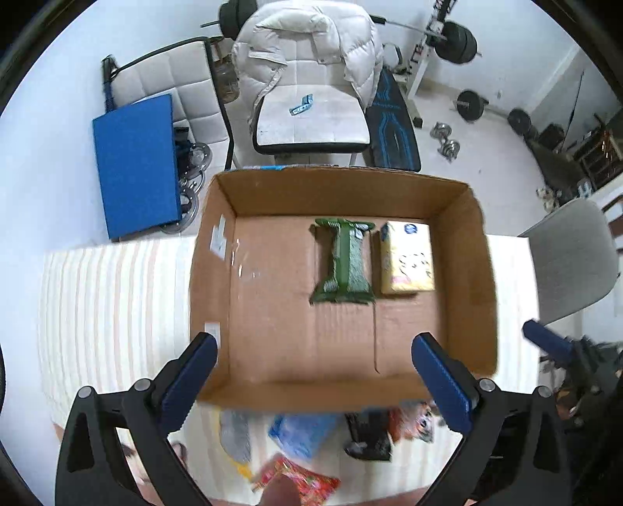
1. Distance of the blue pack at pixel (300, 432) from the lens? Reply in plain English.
Around 24.5 cm.
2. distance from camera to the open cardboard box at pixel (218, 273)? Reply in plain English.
I'd say 26.8 cm.
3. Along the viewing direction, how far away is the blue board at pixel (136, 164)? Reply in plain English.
About 50.2 cm from the camera.
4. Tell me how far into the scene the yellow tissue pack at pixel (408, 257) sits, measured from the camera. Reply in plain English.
The yellow tissue pack at pixel (408, 257) sits about 28.0 cm away.
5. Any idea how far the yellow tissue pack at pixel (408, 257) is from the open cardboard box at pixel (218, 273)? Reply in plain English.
Just about 23.0 cm.
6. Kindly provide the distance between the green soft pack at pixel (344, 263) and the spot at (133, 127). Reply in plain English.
Just about 68.8 cm.
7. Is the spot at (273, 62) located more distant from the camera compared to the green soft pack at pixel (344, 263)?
Yes
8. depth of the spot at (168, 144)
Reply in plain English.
Depth: 52.4 cm.
